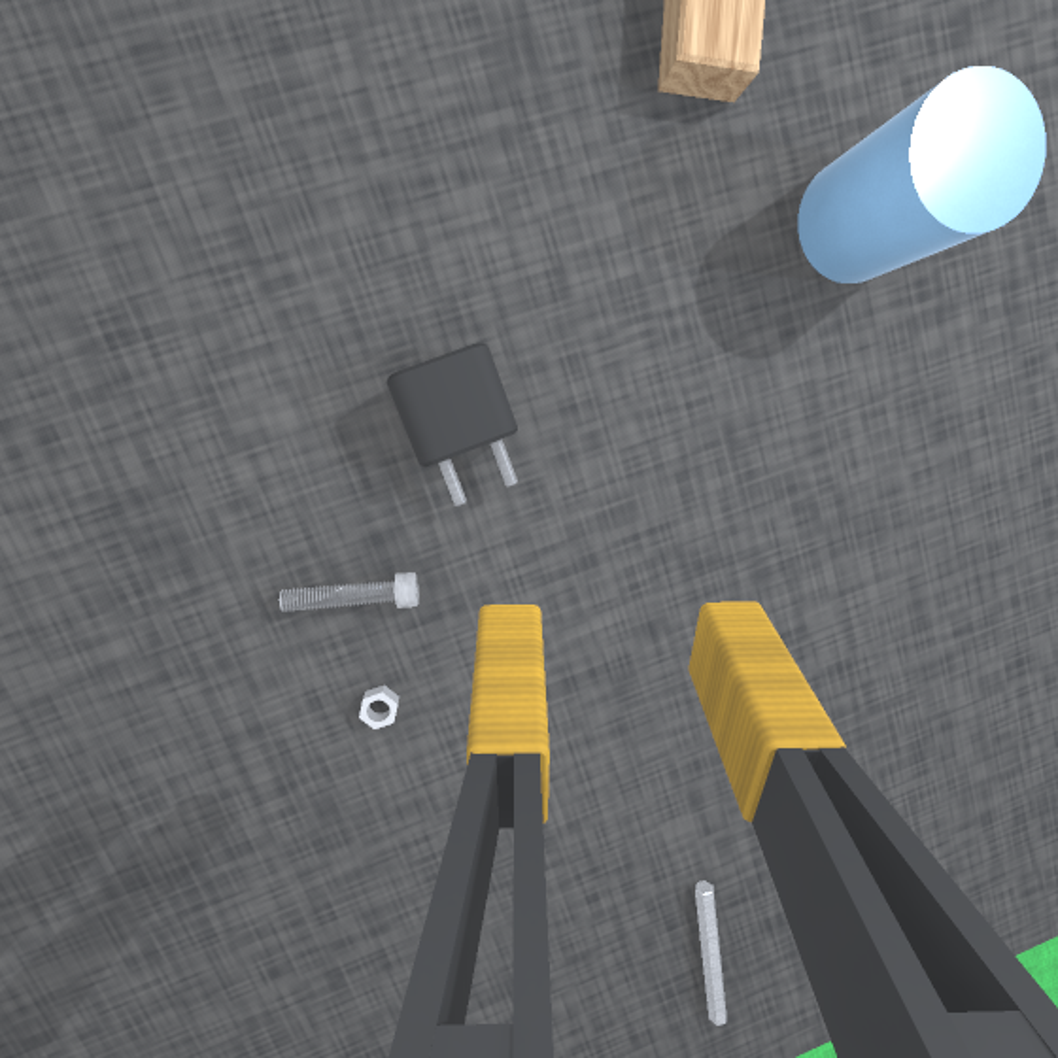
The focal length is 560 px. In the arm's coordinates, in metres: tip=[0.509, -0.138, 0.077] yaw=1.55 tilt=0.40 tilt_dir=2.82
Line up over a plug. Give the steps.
Plug: pixel (454, 410)
Going straight down, the gripper lands at: (518, 527)
Error right in the image ≈ -0.023 m
Error up in the image ≈ 0.042 m
Image right, in the arm's axes = (cos(yaw), sin(yaw)) = (cos(1.55), sin(1.55)) = (0.021, 1.000)
Image up, in the arm's axes = (-sin(yaw), cos(yaw)) = (-1.000, 0.021)
Move = error right × image right + error up × image up = -0.023 × (0.021, 1.000) + 0.042 × (-1.000, 0.021) = (-0.042, -0.022) m
New position = tip + move = (0.509, -0.138) + (-0.042, -0.022) = (0.467, -0.160) m
Distance to move = √((-0.042)² + (-0.022)²) = 0.047 m
Lined up before moving (within 0.02 m)? 0.047 ≥ 0.02, so no
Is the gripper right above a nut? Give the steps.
Nut: pixel (375, 716)
Going straight down, the gripper lands at: (518, 527)
Error right in the image ≈ -0.056 m
Error up in the image ≈ -0.070 m
Image right, in the arm's axes = (cos(yaw), sin(yaw)) = (cos(1.55), sin(1.55)) = (0.021, 1.000)
Image up, in the arm's axes = (-sin(yaw), cos(yaw)) = (-1.000, 0.021)
Move = error right × image right + error up × image up = -0.056 × (0.021, 1.000) + (-0.070) × (-1.000, 0.021) = (0.069, -0.057) m
New position = tip + move = (0.509, -0.138) + (0.069, -0.057) = (0.578, -0.195) m
Distance to move = √(0.069² + (-0.057)²) = 0.089 m
Lined up (within 0.02 m)? 0.089 ≥ 0.02, so no
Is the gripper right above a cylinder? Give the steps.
Cylinder: pixel (926, 178)
Going straight down, the gripper lands at: (518, 527)
Error right in the image ≈ 0.113 m
Error up in the image ≈ 0.106 m
Image right, in the arm's axes = (cos(yaw), sin(yaw)) = (cos(1.55), sin(1.55)) = (0.021, 1.000)
Image up, in the arm's axes = (-sin(yaw), cos(yaw)) = (-1.000, 0.021)
Move = error right × image right + error up × image up = 0.113 × (0.021, 1.000) + 0.106 × (-1.000, 0.021) = (-0.104, 0.115) m
New position = tip + move = (0.509, -0.138) + (-0.104, 0.115) = (0.405, -0.023) m
Distance to move = √((-0.104)² + 0.115²) = 0.155 m
Lined up (within 0.02 m)? 0.155 ≥ 0.02, so no
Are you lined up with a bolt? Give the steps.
Bolt: pixel (354, 594)
Going straight down, the gripper lands at: (518, 527)
Error right in the image ≈ -0.060 m
Error up in the image ≈ -0.021 m
Image right, in the arm's axes = (cos(yaw), sin(yaw)) = (cos(1.55), sin(1.55)) = (0.021, 1.000)
Image up, in the arm's axes = (-sin(yaw), cos(yaw)) = (-1.000, 0.021)
Move = error right × image right + error up × image up = -0.060 × (0.021, 1.000) + (-0.021) × (-1.000, 0.021) = (0.020, -0.060) m
New position = tip + move = (0.509, -0.138) + (0.020, -0.060) = (0.529, -0.198) m
Distance to move = √(0.020² + (-0.060)²) = 0.063 m
Lined up (within 0.02 m)? 0.063 ≥ 0.02, so no
